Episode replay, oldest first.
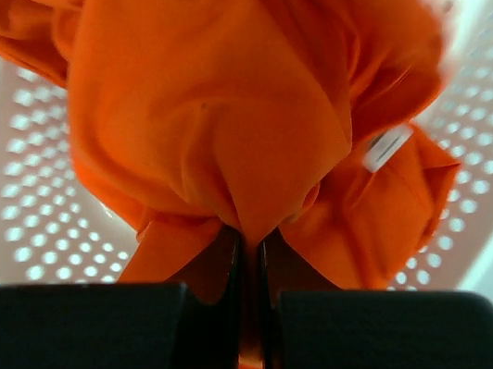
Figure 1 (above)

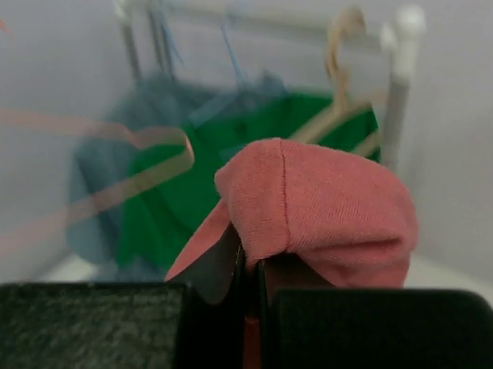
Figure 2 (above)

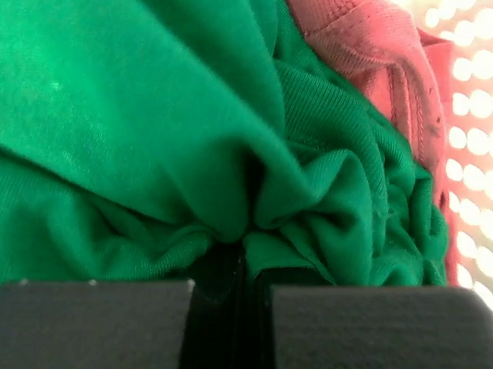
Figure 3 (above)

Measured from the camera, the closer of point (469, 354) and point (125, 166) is point (469, 354).
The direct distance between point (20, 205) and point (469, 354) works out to 0.094 m.
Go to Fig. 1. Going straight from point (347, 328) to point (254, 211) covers 0.078 m.
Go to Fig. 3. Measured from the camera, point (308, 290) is 0.034 m away.
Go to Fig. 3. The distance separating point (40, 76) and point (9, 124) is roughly 0.014 m.
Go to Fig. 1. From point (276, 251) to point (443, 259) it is 0.206 m.
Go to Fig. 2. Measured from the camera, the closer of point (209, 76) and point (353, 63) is point (353, 63).
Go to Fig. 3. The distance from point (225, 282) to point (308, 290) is 0.046 m.
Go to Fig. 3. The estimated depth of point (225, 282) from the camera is 0.078 m.
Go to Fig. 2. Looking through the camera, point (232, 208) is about 0.109 m away.
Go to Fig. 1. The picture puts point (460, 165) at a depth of 0.233 m.
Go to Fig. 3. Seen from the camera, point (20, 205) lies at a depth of 0.089 m.
